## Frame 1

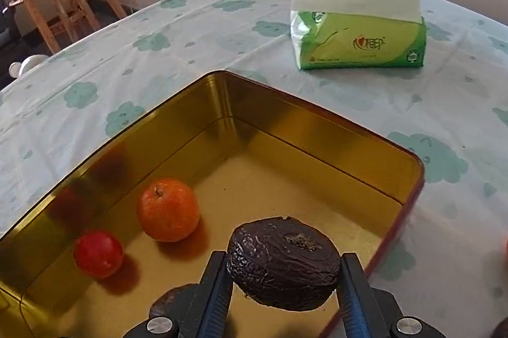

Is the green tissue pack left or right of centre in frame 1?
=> Right
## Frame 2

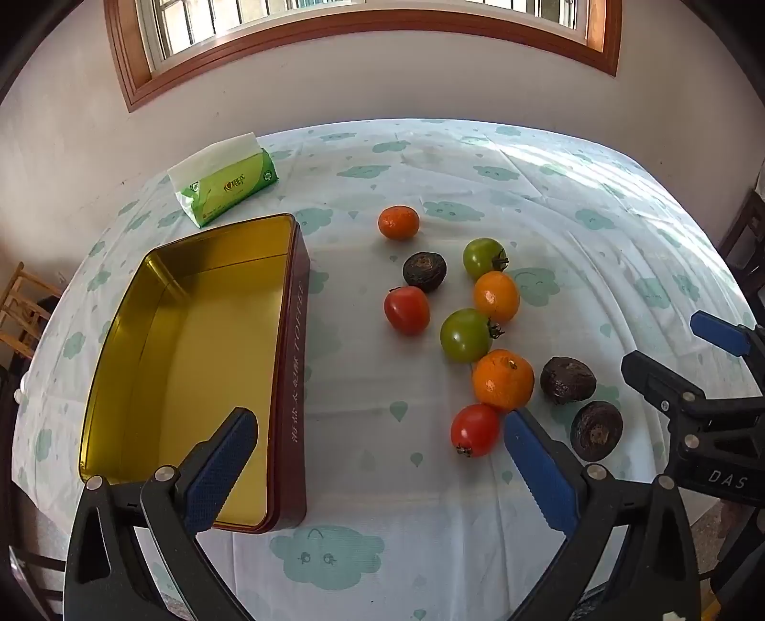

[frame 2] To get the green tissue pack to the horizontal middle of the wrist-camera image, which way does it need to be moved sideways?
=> Right
